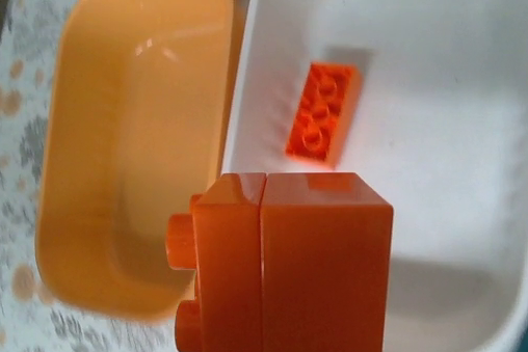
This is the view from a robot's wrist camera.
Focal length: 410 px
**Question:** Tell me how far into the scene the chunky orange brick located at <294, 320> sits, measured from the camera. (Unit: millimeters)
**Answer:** 61 millimeters or so.

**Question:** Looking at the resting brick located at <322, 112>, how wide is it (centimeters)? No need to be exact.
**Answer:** I'd estimate 4 centimeters.

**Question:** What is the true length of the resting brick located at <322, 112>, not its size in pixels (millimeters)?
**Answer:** Probably 63 millimeters.

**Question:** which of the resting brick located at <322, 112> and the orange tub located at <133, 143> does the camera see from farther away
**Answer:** The orange tub is the more distant one.

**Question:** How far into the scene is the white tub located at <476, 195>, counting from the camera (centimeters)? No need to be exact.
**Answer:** 23 centimeters or so.

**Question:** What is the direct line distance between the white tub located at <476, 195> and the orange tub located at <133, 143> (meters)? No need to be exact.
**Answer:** Roughly 0.28 meters in a straight line.

